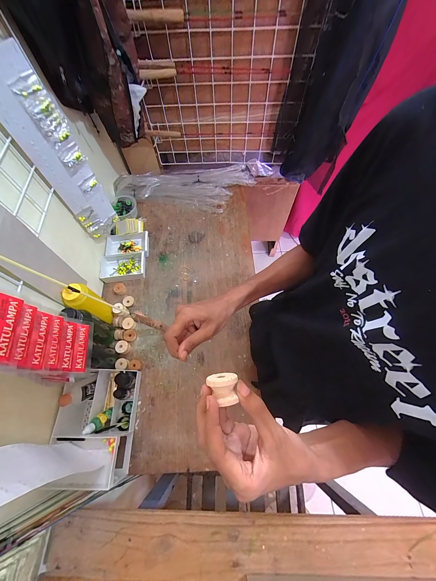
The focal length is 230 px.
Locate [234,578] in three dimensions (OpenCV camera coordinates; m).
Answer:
(0.028, 0.507, 0.404)

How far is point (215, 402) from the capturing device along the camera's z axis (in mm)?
214

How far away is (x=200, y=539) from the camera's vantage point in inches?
16.83

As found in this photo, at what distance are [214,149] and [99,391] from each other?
3.123 ft

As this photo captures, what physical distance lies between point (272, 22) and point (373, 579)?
1.246 metres

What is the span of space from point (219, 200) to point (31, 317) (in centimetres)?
69.6

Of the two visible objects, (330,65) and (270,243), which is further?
(270,243)

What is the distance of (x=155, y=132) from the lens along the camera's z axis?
2.766 feet

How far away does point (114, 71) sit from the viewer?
0.565 m

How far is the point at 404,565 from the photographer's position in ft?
1.326

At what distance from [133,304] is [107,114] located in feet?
1.767

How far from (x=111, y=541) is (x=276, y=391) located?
16.33 inches

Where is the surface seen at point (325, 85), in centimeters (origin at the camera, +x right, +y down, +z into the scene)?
(30.9, -58.8, 66.0)

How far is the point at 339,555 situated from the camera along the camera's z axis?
0.410 m

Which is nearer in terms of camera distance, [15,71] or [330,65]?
[15,71]

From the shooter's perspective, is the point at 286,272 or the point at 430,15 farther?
the point at 430,15

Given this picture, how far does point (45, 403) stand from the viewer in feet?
1.581

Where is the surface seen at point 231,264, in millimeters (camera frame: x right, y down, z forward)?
(44, -87, 768)

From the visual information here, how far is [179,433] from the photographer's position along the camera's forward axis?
568 millimetres

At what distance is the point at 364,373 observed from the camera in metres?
0.269

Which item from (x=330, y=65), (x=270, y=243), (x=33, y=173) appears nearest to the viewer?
(x=33, y=173)

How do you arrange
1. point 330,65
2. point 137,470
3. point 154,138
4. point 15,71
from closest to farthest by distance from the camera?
point 15,71 < point 137,470 < point 330,65 < point 154,138

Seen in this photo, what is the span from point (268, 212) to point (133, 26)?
32.81 inches
